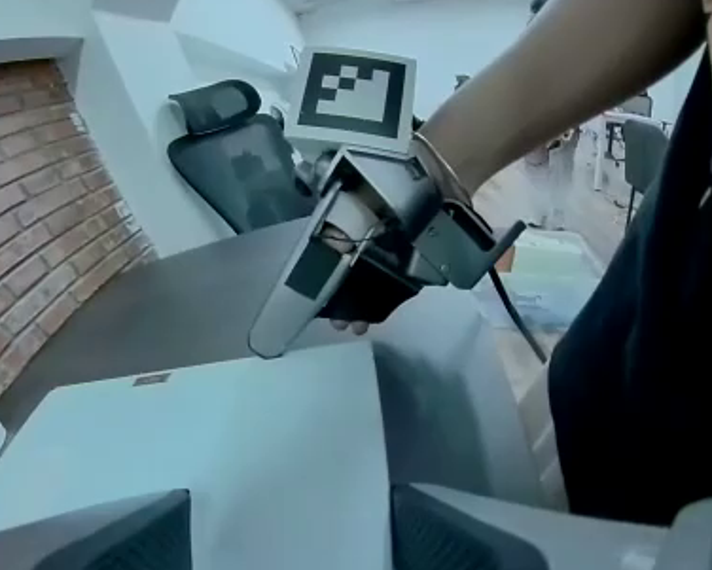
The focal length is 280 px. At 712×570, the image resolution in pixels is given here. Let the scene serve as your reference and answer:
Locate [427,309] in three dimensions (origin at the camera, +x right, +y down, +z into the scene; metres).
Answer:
(0.069, 0.023, 0.282)

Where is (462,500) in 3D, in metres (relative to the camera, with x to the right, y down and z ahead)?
(0.034, 0.058, 0.067)

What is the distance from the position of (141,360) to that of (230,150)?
2.523 ft

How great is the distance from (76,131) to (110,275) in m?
0.441

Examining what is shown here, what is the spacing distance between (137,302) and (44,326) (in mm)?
278

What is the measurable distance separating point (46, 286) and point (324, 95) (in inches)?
28.56

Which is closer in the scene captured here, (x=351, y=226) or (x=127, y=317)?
(x=351, y=226)

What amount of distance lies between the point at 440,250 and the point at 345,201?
0.200 feet

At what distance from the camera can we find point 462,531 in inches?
2.08

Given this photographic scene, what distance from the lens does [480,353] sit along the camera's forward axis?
0.741ft

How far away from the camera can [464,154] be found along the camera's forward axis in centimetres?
18.0

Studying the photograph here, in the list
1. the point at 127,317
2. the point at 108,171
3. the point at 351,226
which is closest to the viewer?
the point at 351,226

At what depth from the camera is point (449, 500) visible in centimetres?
6.7

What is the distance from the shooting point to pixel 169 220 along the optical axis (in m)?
0.755

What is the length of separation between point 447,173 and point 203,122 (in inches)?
33.55

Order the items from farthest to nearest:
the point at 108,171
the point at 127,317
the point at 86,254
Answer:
the point at 108,171, the point at 86,254, the point at 127,317

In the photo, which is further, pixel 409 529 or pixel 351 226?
pixel 351 226

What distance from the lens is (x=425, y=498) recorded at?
0.070 metres

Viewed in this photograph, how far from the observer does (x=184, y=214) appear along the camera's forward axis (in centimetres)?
75.2

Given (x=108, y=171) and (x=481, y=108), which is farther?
(x=108, y=171)

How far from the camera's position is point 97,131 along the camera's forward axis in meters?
0.585

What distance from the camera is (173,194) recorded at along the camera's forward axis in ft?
2.350

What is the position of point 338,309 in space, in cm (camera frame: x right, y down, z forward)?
(-1.2, 1.7, 20.3)
